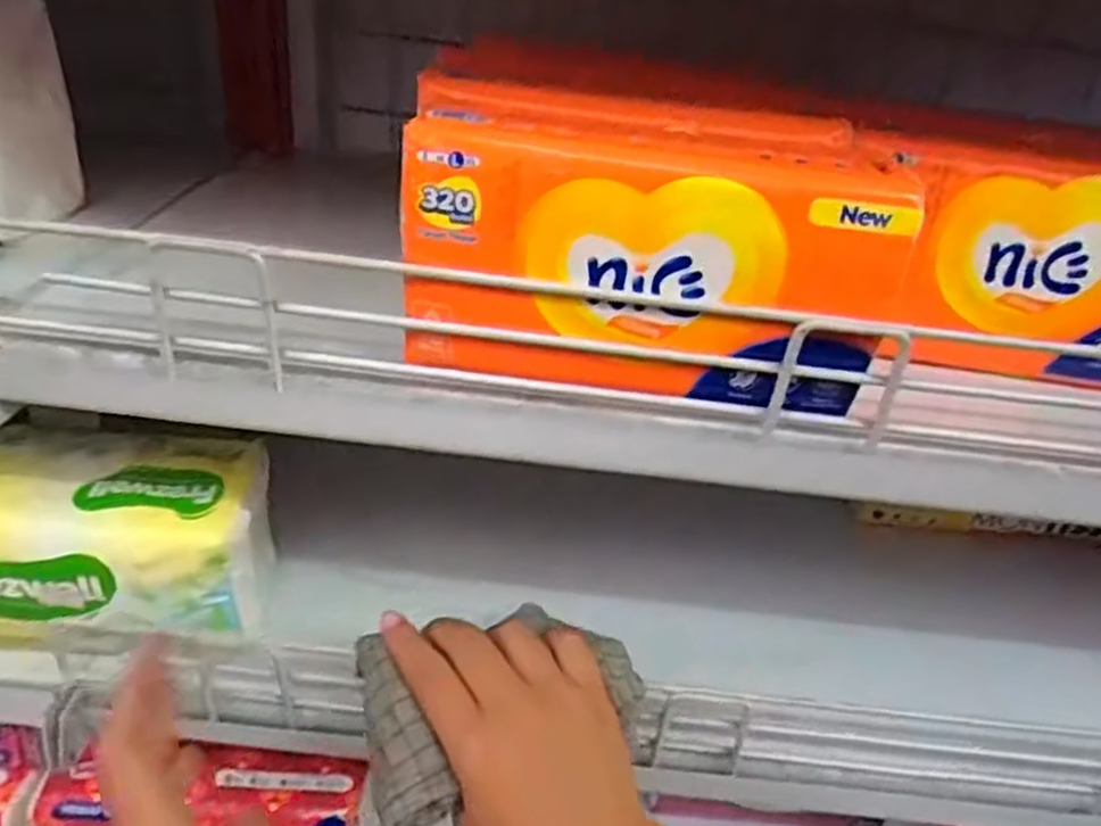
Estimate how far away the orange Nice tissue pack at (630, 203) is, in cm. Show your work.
Edge pixels: (400, 197), (909, 263)
Real size ≈ 20.0 cm
Apparent size = √((909 − 400)² + (263 − 197)²) = 513 px
Focal length ≈ 800 px
Depth = focal length × real size ÷ apparent size = 800 × 20.0 ÷ 513 = 31.2 cm
